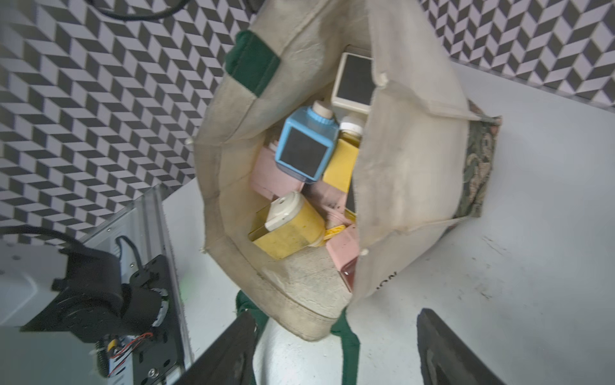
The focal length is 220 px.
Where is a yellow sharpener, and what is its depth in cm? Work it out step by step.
Location: (289, 223)
Opposite edges: (260, 248), (315, 210)
Span in the image = sqrt((315 - 260)**2 + (248 - 210)**2) = 67 px
Physical span ~ 8.7 cm
Depth = focal length * physical span / span in the image = 220 * 8.7 / 67 = 28.6 cm
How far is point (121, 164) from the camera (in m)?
0.503
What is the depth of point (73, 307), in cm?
24.9
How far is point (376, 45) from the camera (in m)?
0.140
